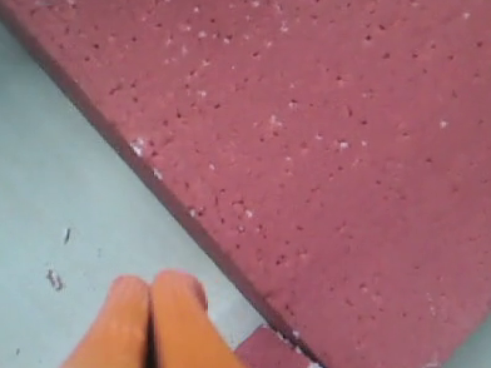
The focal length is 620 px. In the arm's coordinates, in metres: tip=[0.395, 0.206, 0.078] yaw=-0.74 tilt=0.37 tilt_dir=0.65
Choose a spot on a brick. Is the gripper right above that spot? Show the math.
Brick: at (312, 60)
Where the gripper would land: (129, 251)
Gap right in the image: about 0.048 m
Gap up in the image: about 0.060 m
Image right, in the arm's axes = (cos(yaw), sin(yaw)) = (cos(-0.74), sin(-0.74)) = (0.738, -0.674)
Image up, in the arm's axes = (-sin(yaw), cos(yaw)) = (0.674, 0.738)
Move = gap right * image right + gap up * image up = 0.048 * (0.738, -0.674) + 0.060 * (0.674, 0.738) = (0.076, 0.012) m
New position = tip + move = (0.395, 0.206) + (0.076, 0.012) = (0.471, 0.218) m
Distance to move = sqrt(0.076^2 + 0.012^2) = 0.077 m
Lined up (within 0.02 m)? 0.077 >= 0.02, so no
